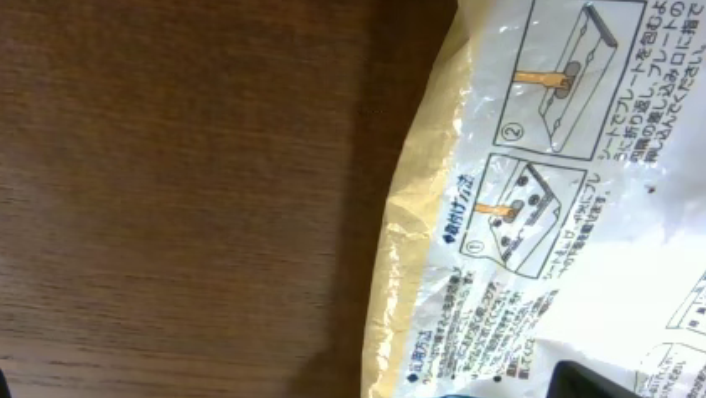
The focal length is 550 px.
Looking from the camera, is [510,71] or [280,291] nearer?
[510,71]

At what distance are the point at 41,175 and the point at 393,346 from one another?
11.2 centimetres

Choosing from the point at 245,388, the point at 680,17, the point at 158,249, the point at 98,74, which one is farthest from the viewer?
the point at 245,388

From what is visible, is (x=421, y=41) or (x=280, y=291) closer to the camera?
(x=421, y=41)

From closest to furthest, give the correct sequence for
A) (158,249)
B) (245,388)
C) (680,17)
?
1. (680,17)
2. (158,249)
3. (245,388)

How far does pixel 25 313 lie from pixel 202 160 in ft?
0.275

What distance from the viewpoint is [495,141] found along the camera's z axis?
0.401 ft

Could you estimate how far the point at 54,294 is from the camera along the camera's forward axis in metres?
0.166

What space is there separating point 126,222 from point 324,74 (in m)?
0.073

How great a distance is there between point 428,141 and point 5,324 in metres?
0.151

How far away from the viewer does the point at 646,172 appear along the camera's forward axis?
0.125 meters

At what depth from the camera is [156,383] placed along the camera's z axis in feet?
0.606

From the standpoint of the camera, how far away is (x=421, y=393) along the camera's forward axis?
162 mm

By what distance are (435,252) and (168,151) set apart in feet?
0.253

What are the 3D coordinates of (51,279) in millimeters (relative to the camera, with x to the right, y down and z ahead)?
(-97, 26, 163)

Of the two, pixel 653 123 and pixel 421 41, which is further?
pixel 421 41

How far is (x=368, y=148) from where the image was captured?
0.502ft

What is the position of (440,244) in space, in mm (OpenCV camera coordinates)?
(21, 11, 137)

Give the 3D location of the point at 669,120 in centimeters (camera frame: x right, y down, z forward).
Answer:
(6.4, -1.6, 11.9)

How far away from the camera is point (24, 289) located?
16.4cm

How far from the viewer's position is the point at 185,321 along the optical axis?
174 mm

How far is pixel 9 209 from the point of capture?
151mm

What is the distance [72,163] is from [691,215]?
0.517 ft
